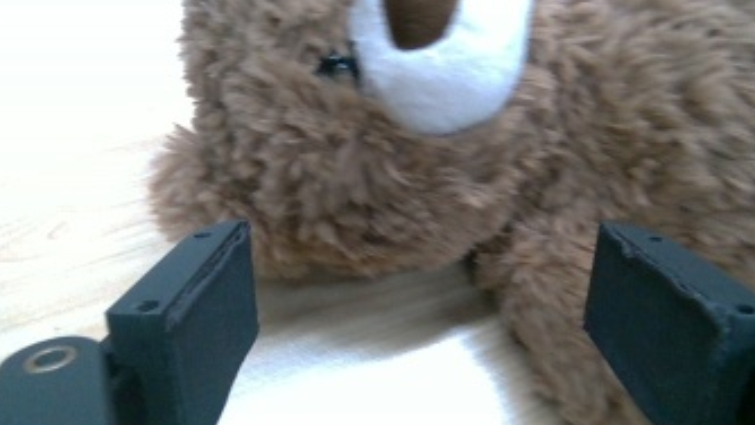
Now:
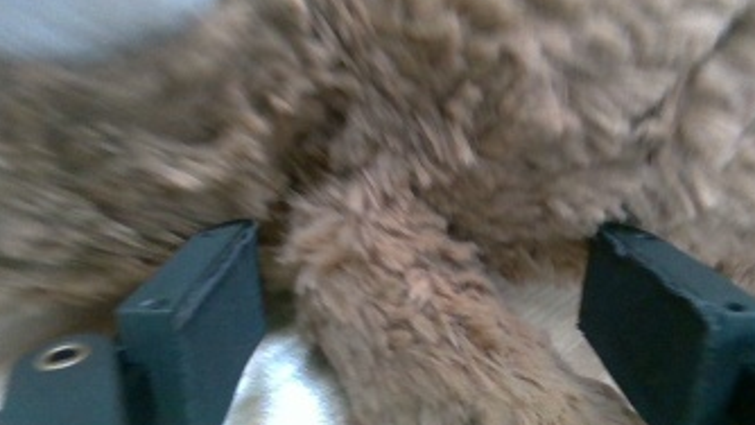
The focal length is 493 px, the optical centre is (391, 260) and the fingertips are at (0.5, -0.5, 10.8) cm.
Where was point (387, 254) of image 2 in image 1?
[580, 260]
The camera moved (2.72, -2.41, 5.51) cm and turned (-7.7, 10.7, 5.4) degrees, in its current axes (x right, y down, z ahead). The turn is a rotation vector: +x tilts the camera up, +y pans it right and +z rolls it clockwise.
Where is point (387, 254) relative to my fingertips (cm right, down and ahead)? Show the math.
Same point in image 1: (580, 260)
Lens distortion: small
Corrected for the turn = (580, 260) rotated by (7.7, -10.7, -5.4) degrees = (478, 182)
Shift in x = 478 − 387 = 91 px
Pixels from centre = 478 − 391 = 87 px
Depth = (focal length × move right − pixels from centre × move ahead) ÷ shift = (493 × 2.72 − 87 × 5.51) ÷ 91 = (1340.96 − 479.37) ÷ 91 = 861.59 ÷ 91 = 9.5 cm
Right of the camera = (x − centre x) × depth ÷ focal length = (387 − 391) × 9.5 ÷ 493 = -0.1 cm
Down from the camera = (y − centre y) × depth ÷ focal length = (254 − 260) × 9.5 ÷ 493 = -0.1 cm
Offset = (right, down, depth) − fingertips = (-0.1, -0.1, 9.5) − (0.5, -0.5, 10.8) = (-0.6, 0.4, -1.3) cm
Would closing now pinch that exact spot? yes
